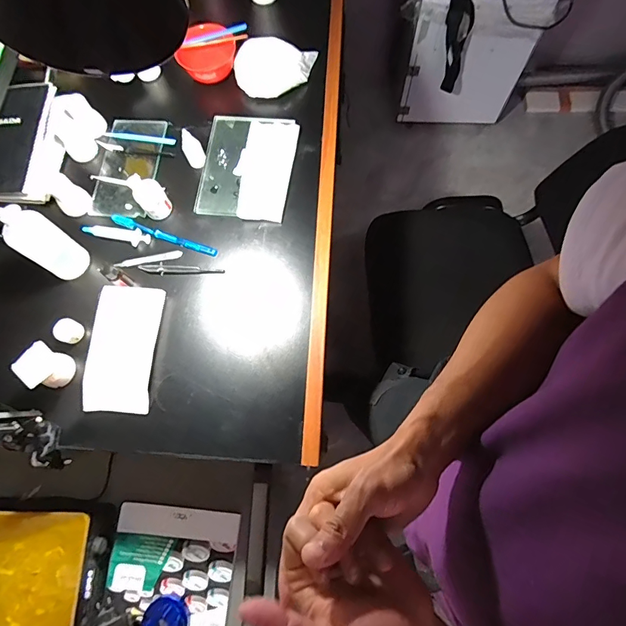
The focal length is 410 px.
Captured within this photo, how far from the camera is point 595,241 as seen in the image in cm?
29.8

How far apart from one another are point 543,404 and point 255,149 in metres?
0.61

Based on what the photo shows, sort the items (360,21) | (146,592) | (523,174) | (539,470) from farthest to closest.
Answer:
(523,174), (360,21), (146,592), (539,470)

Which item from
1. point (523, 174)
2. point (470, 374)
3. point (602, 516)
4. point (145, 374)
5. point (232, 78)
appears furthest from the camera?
point (523, 174)

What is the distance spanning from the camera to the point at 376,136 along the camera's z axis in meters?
1.64

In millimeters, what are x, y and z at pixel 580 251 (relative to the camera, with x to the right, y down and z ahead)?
(205, -47, 312)

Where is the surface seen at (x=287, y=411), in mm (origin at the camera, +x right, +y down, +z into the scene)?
(-37, 142, 591)

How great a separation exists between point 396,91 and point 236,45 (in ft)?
3.10

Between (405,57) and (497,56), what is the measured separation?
30.0 centimetres

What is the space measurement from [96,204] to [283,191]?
32.5 centimetres

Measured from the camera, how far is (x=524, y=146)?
1.58 meters

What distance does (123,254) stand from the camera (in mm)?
674

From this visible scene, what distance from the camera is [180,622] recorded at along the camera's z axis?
25.19 inches

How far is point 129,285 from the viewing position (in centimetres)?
63.6

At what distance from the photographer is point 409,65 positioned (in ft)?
4.65

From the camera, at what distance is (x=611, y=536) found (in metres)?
0.21

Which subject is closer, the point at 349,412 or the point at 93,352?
the point at 93,352

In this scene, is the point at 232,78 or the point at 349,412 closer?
the point at 232,78

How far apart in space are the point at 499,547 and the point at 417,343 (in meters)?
0.77

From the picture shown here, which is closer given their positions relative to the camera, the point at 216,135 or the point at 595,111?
the point at 216,135

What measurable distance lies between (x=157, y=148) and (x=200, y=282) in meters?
0.28

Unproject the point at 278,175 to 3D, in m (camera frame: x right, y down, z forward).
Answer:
(-0.059, -0.235, 0.696)

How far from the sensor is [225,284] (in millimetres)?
653
